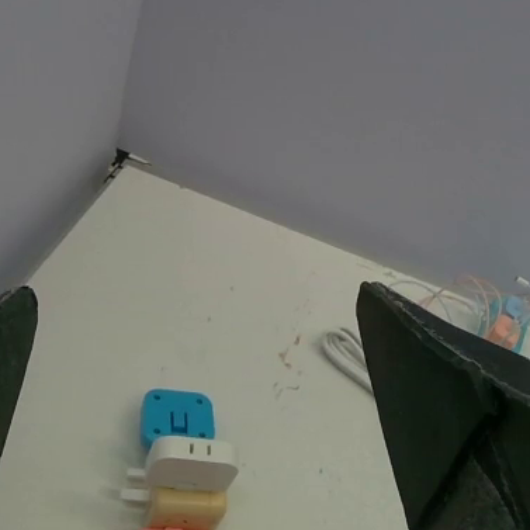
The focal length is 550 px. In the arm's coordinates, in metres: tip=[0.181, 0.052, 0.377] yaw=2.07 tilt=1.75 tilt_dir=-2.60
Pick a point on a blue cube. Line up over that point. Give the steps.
Blue cube: at (175, 419)
Spot straight below the gripper: below the picture
Gap right in the picture ≈ 0.051 m
Gap up in the picture ≈ 0.161 m
Picture right, in the arm's axes = (cos(yaw), sin(yaw)) = (cos(2.07), sin(2.07)) = (-0.479, 0.878)
Picture up, in the arm's axes = (-sin(yaw), cos(yaw)) = (-0.878, -0.479)
Move = gap right · picture right + gap up · picture up = 0.051 · (-0.479, 0.878) + 0.161 · (-0.878, -0.479) = (-0.166, -0.032) m
New position = tip + move = (0.181, 0.052) + (-0.166, -0.032) = (0.015, 0.020) m
Distance to move = √((-0.166)² + (-0.032)²) = 0.169 m
Lined up before the move (within 0.02 m)? 0.169 ≥ 0.02, so no
